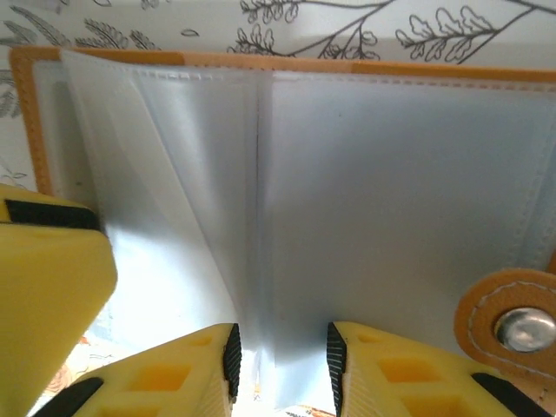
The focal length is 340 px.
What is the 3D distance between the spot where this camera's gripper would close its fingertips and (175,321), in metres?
0.039

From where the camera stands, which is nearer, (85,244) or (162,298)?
(85,244)

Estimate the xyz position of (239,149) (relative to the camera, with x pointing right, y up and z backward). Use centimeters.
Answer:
(-1.0, 1.4, -8.2)

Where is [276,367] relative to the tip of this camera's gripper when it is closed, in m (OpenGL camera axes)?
(-0.002, -0.012, -0.009)

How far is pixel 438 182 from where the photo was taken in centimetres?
7.3

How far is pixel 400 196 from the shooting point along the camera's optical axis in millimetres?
76

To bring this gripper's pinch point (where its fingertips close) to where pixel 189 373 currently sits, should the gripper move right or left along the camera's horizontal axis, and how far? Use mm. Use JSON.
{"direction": "left", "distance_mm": 18}

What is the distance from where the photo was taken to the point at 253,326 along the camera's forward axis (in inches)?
3.94

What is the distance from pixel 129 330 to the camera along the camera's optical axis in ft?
0.394

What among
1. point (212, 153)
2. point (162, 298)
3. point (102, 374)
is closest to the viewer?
point (102, 374)

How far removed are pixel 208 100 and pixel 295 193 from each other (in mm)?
30

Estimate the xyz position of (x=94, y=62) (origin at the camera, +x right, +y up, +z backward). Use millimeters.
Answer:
(-47, 37, -85)

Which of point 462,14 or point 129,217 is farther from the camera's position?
point 129,217

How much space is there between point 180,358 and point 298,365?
43mm

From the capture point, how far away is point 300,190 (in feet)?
0.266

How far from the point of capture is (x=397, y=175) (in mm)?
74

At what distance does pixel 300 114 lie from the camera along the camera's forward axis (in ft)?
0.248

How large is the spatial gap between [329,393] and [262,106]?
0.284ft

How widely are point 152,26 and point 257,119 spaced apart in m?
0.041

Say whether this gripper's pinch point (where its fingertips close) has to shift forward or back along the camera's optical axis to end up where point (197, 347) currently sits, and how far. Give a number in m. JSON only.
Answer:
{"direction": "back", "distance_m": 0.018}

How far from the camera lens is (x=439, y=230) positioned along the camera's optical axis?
0.076 metres

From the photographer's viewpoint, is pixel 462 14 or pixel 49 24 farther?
pixel 49 24

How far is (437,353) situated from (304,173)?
0.048m

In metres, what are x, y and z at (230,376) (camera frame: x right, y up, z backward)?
(-0.012, -0.039, -0.078)

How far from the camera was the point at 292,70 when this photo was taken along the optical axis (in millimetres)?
74

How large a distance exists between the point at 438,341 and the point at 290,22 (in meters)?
0.085

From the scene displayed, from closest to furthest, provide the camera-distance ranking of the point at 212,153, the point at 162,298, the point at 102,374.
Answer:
the point at 102,374 → the point at 212,153 → the point at 162,298
